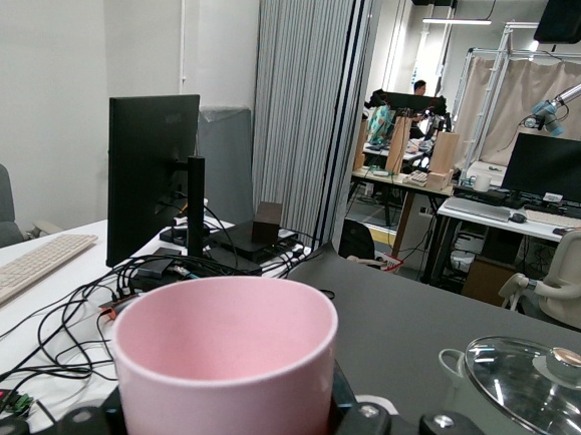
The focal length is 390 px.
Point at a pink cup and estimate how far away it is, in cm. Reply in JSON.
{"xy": [225, 358], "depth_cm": 15.3}
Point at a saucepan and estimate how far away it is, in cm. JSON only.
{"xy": [517, 386], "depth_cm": 54.7}
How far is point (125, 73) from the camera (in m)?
2.356
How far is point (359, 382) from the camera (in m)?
0.739
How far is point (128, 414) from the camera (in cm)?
10.5
